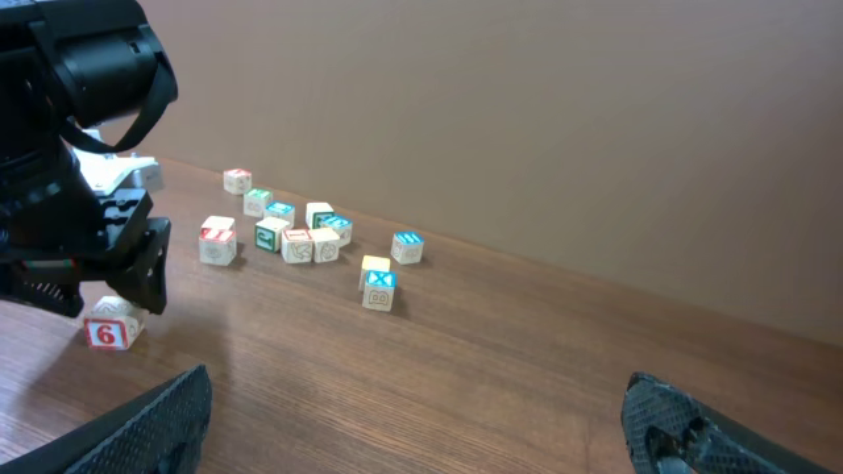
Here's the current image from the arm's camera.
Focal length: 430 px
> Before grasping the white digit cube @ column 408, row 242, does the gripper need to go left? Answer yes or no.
yes
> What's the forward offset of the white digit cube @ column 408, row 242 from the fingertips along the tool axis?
41.8 centimetres
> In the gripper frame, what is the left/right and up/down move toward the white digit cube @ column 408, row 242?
left: 1.4 centimetres, down: 16.2 centimetres
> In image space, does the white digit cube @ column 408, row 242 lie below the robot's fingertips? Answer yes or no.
no
